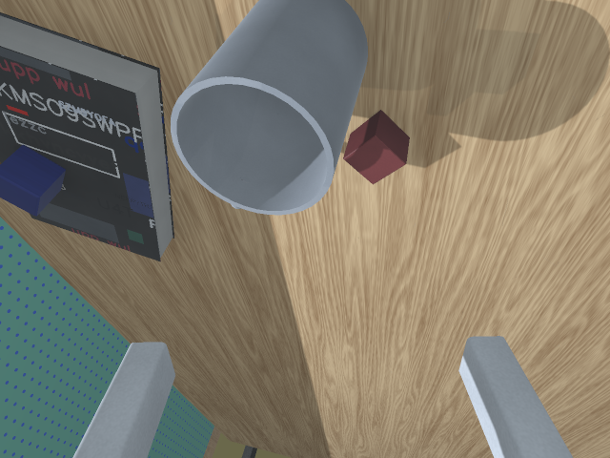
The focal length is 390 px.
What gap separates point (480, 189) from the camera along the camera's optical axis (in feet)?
0.93

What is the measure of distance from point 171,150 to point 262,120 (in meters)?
0.13

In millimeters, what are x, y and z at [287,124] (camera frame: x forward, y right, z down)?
(250, -11, -67)

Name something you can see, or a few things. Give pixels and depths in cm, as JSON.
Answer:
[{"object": "book", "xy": [90, 134], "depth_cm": 29.3}, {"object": "cube", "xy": [376, 148], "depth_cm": 24.4}, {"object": "mug", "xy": [259, 127], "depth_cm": 24.0}]

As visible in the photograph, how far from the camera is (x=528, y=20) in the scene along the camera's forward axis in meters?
0.20

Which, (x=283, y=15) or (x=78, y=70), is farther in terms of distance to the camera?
(x=78, y=70)

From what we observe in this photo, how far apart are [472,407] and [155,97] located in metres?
0.61

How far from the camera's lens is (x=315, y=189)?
192mm

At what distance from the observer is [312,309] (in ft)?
1.61

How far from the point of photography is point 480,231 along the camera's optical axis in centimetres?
31.6

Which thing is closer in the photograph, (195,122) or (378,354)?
(195,122)

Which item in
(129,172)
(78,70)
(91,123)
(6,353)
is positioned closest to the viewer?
(78,70)

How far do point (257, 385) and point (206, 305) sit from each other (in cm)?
32.3

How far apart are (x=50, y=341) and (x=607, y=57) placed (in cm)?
84.8

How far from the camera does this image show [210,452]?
2.35 m

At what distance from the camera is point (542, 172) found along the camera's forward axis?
26.1 cm

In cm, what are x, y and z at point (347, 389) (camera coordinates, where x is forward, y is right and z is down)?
(68.3, 7.5, 28.2)

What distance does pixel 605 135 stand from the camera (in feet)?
0.76
